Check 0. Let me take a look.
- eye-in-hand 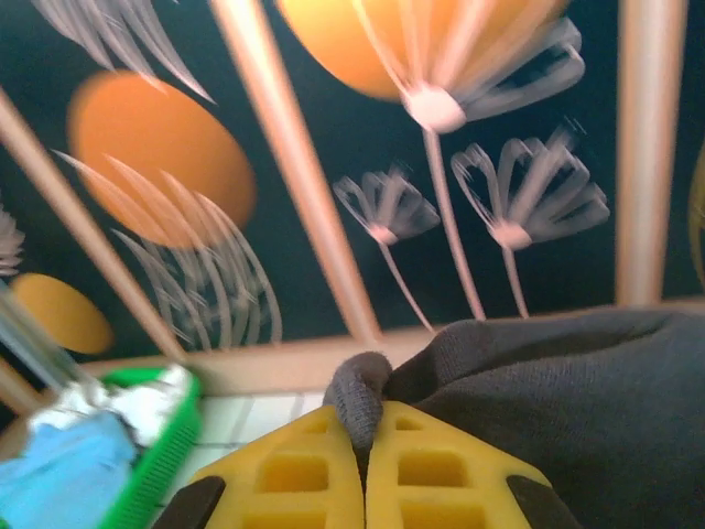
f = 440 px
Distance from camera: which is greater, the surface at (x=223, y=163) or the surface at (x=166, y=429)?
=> the surface at (x=166, y=429)
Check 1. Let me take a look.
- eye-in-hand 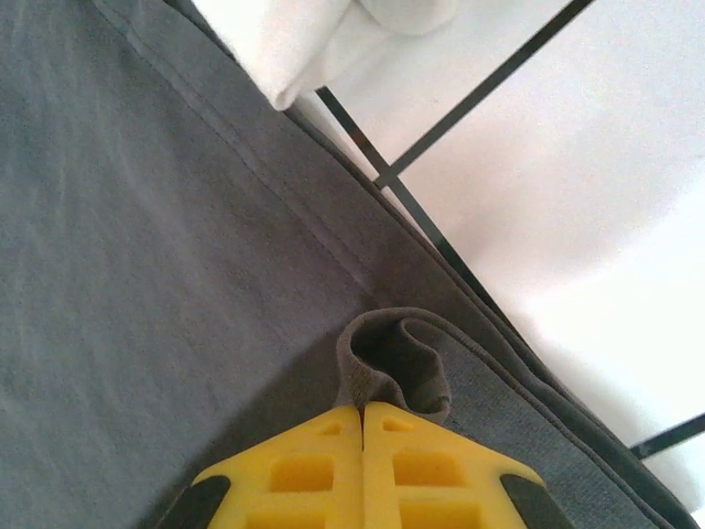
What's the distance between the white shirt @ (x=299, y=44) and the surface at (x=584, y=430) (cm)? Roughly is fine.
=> 13 centimeters
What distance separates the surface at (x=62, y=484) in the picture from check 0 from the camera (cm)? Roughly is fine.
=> 62 centimeters
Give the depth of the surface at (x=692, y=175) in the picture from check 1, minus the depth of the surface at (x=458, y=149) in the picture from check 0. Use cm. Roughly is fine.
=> -35 centimeters
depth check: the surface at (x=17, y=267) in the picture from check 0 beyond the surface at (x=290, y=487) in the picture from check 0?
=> yep
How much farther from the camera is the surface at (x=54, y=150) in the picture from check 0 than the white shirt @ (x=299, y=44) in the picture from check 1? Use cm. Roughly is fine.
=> 43 centimeters
